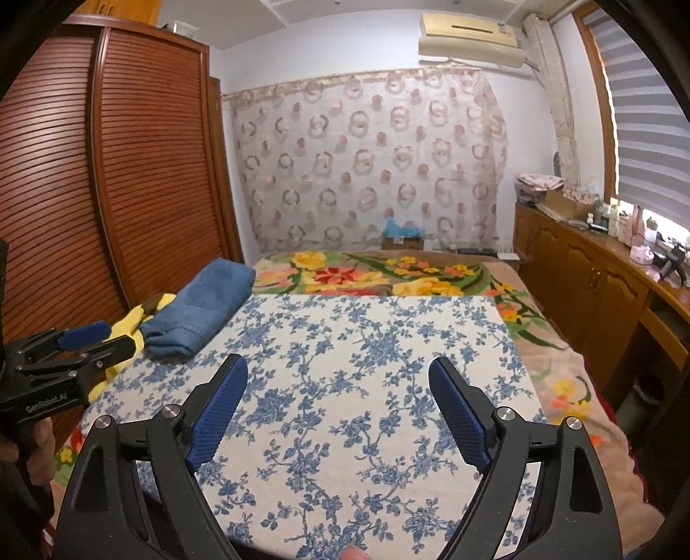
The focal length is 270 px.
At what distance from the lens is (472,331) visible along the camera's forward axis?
402 millimetres

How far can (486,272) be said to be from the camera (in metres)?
1.20

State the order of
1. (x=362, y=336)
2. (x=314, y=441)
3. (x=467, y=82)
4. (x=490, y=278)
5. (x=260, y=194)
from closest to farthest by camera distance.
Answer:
1. (x=314, y=441)
2. (x=362, y=336)
3. (x=490, y=278)
4. (x=467, y=82)
5. (x=260, y=194)

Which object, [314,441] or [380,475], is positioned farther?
[314,441]

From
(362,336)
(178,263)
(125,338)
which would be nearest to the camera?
(125,338)

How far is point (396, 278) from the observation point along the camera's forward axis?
1255 mm

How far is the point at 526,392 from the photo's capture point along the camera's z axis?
26.6 cm

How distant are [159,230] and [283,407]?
3.227 ft

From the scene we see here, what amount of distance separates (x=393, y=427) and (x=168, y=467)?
270 mm

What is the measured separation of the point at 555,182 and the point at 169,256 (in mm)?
2450

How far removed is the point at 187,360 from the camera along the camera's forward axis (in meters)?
0.40

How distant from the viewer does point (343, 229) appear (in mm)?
2215

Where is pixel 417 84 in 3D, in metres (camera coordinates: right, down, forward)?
(0.618, -1.561, 1.550)

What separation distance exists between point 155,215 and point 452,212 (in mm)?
1998

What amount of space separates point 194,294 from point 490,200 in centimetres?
211.5

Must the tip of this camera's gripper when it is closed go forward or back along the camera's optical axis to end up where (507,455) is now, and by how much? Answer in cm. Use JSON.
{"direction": "back", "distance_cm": 7.7}

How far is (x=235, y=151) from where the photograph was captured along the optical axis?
2050mm

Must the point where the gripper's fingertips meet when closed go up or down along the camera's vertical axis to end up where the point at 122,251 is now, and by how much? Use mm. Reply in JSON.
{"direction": "up", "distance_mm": 160}

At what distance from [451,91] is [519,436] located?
228.0 centimetres

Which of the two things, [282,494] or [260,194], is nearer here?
[282,494]

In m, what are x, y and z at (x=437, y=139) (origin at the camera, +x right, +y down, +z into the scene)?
(0.771, -1.129, 1.728)

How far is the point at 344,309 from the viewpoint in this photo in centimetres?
50.9

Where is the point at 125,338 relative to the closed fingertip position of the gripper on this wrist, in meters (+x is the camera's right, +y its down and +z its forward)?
(-0.162, 0.004, 0.023)

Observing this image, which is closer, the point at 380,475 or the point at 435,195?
the point at 380,475

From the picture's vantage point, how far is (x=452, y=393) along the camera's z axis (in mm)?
90

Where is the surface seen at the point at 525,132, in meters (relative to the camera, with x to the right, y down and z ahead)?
(1.550, -1.268, 1.499)

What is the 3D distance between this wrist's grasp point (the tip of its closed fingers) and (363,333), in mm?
312
